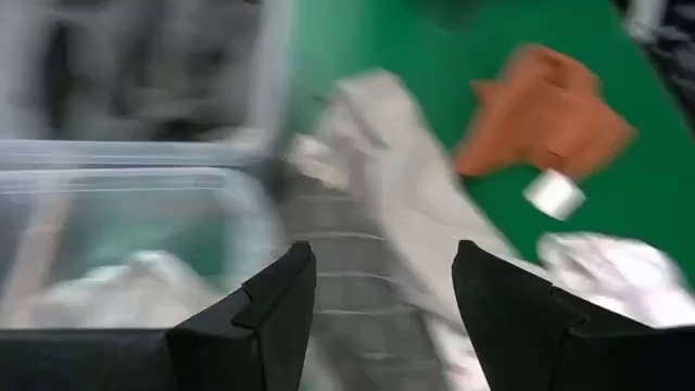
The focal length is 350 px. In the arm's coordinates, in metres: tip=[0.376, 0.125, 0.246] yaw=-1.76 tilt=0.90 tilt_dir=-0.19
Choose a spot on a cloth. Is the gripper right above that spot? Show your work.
Cloth: at (614, 270)
Where the gripper would land: (367, 354)
Gap right in the picture: about 0.246 m
Gap up in the picture: about 0.078 m
Picture right, in the arm's axes = (cos(yaw), sin(yaw)) = (cos(-1.76), sin(-1.76)) = (-0.188, -0.982)
Picture up, in the arm's axes = (-sin(yaw), cos(yaw)) = (0.982, -0.188)
Move = gap right * picture right + gap up * picture up = 0.246 * (-0.188, -0.982) + 0.078 * (0.982, -0.188) = (0.030, -0.256) m
Goal = tip + move = (0.376, 0.125) + (0.030, -0.256) = (0.406, -0.131) m
Length of the move = sqrt(0.030^2 + (-0.256)^2) = 0.258 m
Lined up (within 0.02 m)? 0.258 >= 0.02, so no
